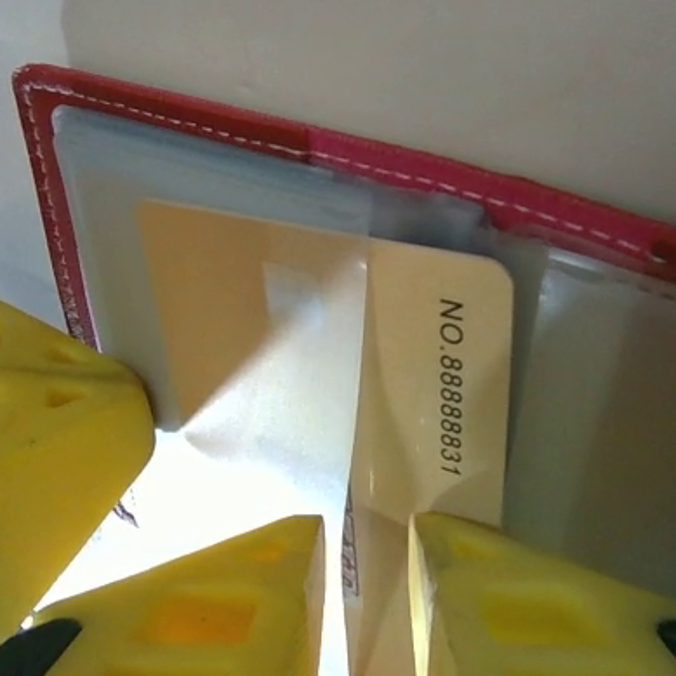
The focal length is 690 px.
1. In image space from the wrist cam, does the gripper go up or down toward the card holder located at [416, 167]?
Up
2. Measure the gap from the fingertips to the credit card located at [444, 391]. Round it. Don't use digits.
Three centimetres
